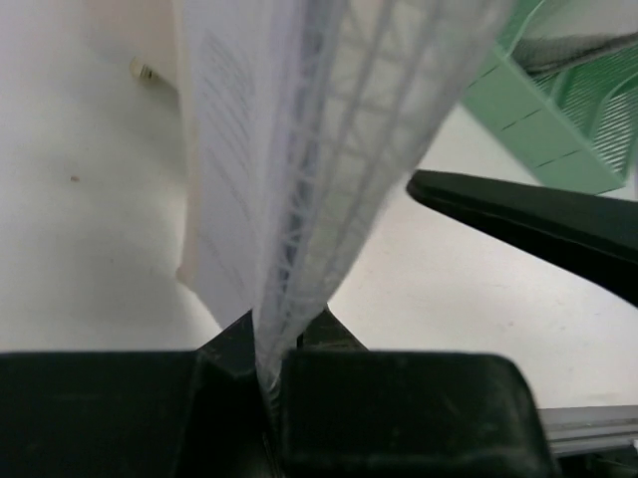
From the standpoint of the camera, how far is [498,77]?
1.598 ft

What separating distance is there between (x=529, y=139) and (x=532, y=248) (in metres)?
0.54

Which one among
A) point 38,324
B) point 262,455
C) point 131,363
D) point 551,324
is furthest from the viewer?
point 551,324

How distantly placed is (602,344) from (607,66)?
0.45m

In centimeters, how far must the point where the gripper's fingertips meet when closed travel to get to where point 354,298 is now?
28.9

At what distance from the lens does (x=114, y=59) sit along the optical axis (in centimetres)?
37.3

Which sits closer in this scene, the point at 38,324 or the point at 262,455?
the point at 262,455

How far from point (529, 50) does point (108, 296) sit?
593 mm

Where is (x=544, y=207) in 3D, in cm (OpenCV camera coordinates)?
(4.8, -0.7, 8.0)

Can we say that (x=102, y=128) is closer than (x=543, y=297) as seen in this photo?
Yes

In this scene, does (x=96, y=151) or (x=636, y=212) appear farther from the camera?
(x=96, y=151)

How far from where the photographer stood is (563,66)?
0.50 metres

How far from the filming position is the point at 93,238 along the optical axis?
1.113 ft

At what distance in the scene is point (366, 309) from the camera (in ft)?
1.42

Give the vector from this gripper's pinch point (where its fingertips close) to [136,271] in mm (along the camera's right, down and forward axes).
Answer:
(-152, 9, 200)

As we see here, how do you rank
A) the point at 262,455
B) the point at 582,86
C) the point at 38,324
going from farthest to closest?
1. the point at 582,86
2. the point at 38,324
3. the point at 262,455

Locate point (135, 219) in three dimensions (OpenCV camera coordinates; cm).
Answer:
(-16.1, -2.1, 35.5)

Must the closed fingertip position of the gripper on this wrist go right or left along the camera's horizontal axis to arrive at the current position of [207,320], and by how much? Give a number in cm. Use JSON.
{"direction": "left", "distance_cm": 9.2}

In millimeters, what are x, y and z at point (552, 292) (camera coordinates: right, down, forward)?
(344, 71, 554)

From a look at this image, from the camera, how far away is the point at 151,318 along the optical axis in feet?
1.14

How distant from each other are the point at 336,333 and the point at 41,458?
2.66 inches

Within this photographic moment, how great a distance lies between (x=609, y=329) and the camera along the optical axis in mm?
587

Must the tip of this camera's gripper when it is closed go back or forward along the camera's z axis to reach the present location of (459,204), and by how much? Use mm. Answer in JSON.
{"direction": "back", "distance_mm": 63}

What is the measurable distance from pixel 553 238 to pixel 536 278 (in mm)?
543

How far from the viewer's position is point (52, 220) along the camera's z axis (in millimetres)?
330

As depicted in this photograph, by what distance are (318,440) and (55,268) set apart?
0.36m

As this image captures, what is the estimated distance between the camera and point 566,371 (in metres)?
0.54
